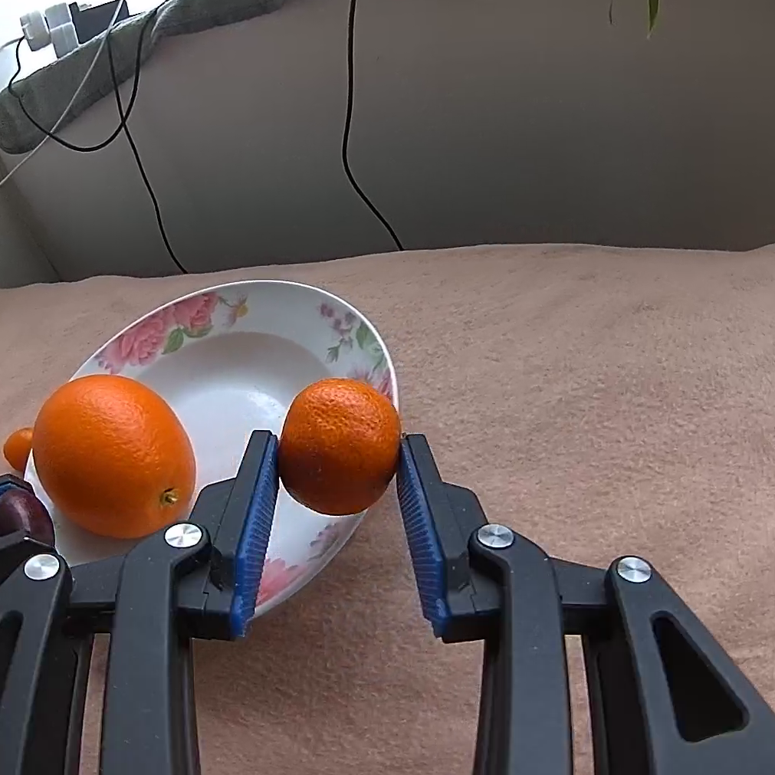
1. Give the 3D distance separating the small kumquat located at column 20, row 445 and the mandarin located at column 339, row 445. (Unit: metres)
It comes to 0.219 metres.
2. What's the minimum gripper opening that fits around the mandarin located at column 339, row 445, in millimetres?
The mandarin located at column 339, row 445: about 30 millimetres.
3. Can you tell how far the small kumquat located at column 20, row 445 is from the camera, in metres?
Around 0.225 metres.
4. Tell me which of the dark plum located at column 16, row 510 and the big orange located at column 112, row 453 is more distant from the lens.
That would be the big orange.
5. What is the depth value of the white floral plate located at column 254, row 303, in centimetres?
The camera is 24.4 centimetres from the white floral plate located at column 254, row 303.
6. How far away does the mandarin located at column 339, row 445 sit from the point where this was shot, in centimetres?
Around 11.1 centimetres.
